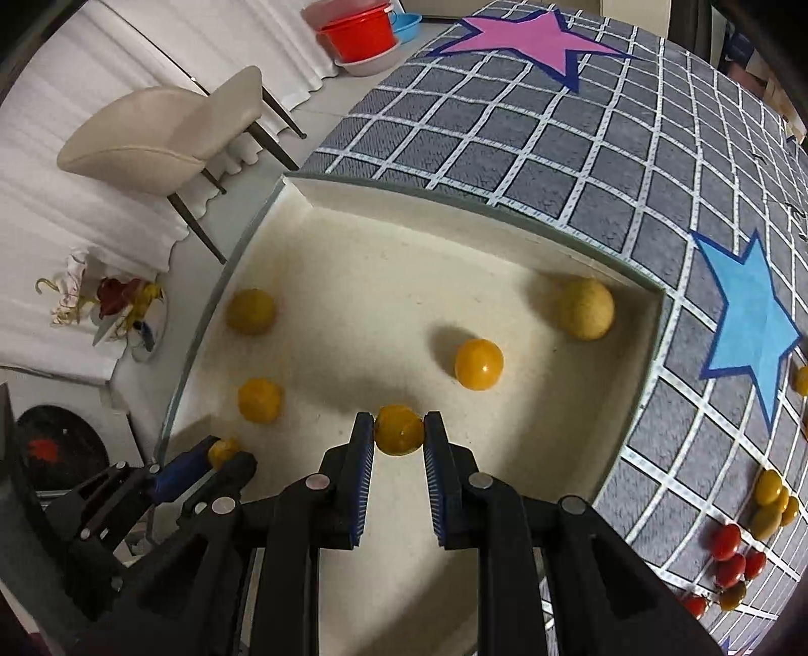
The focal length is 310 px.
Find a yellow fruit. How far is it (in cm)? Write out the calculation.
Location: (478, 361)
Opposite edges: (479, 339), (479, 390)
Size in the image = 390 − 339 = 51 px
Physical size ≈ 2.1 cm
Distance from the camera = focal length × physical size ÷ size in the image = 310 × 2.1 ÷ 51 = 12.8 cm
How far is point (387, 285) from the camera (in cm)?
16.0
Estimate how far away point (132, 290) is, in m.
1.028
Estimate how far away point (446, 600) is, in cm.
11.6
